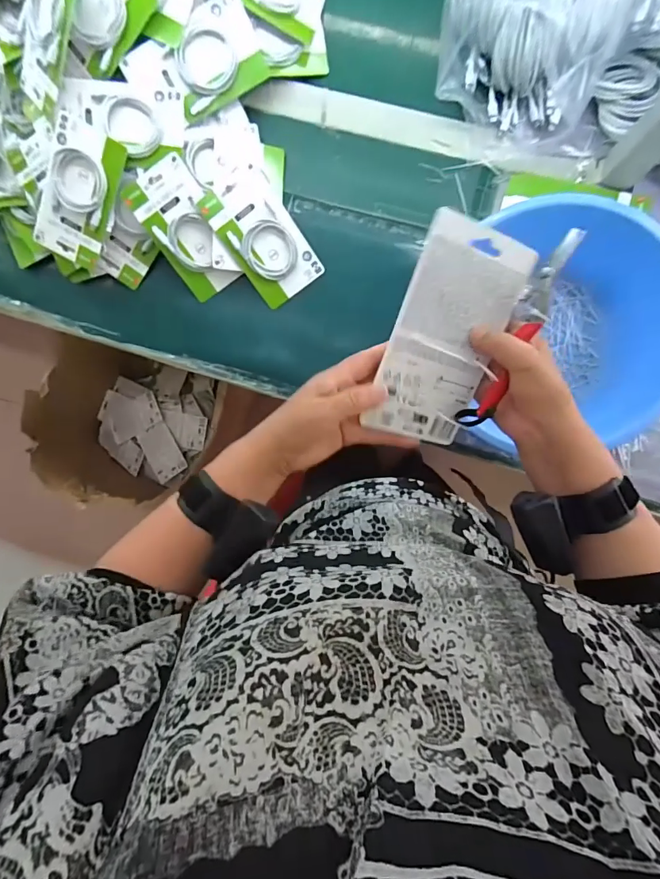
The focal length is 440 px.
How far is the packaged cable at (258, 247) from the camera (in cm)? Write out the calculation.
Endpoints: (223, 179), (299, 293)
Actual size ≈ 20.2 cm
Size in the image = √((299 - 223)² + (293 - 179)²) = 137 px
Distance from the camera = focal length × actual size / size in the image = 440 × 20.2 / 137 = 64.9 cm
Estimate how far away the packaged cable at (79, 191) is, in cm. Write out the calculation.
Endpoints: (93, 127), (62, 260)
Actual size ≈ 19.7 cm
Size in the image = √((93 - 62)² + (260 - 127)²) = 137 px
Distance from the camera = focal length × actual size / size in the image = 440 × 19.7 / 137 = 63.3 cm
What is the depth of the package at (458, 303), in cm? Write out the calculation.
Endpoints: (489, 227), (409, 437)
Actual size ≈ 19.3 cm
Size in the image = √((489 - 409)² + (437 - 227)²) = 225 px
Distance from the camera = focal length × actual size / size in the image = 440 × 19.3 / 225 = 37.7 cm
